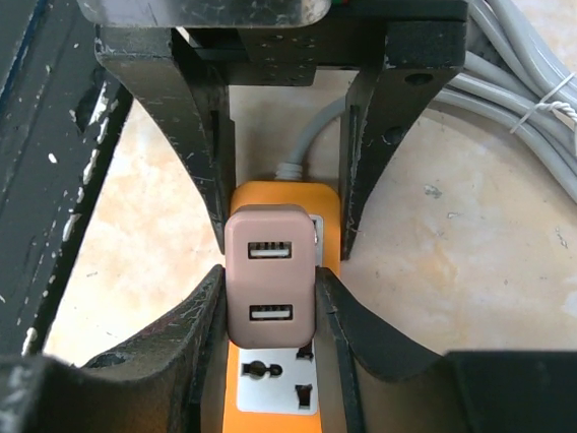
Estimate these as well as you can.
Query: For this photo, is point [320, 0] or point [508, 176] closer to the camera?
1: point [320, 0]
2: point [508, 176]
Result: 1: point [320, 0]
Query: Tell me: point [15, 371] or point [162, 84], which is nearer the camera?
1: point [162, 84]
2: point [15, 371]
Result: 2: point [15, 371]
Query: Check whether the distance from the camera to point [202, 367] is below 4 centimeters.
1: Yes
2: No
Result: 2: No
